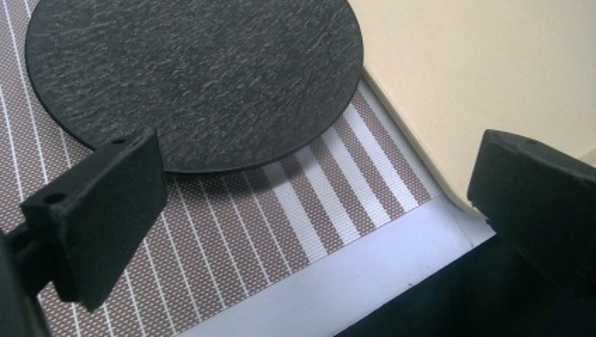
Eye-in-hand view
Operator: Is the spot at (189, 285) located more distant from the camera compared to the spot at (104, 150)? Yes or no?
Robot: Yes.
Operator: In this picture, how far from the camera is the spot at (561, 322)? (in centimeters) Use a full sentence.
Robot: Looking through the camera, the spot at (561, 322) is about 17.7 centimeters away.
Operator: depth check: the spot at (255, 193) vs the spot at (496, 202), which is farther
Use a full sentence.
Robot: Given the spot at (255, 193) and the spot at (496, 202), the farther one from the lens is the spot at (255, 193).
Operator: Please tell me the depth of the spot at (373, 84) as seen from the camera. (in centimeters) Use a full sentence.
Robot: From the lens, the spot at (373, 84) is about 21.7 centimeters away.
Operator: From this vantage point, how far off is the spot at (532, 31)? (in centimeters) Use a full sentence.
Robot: From the viewpoint of this photo, the spot at (532, 31) is 27.5 centimeters away.
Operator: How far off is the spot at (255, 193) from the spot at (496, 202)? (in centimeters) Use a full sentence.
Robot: The spot at (496, 202) and the spot at (255, 193) are 12.7 centimeters apart.
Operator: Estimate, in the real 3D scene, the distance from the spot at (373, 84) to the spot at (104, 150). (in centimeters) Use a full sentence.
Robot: The distance from the spot at (373, 84) to the spot at (104, 150) is 18.6 centimeters.
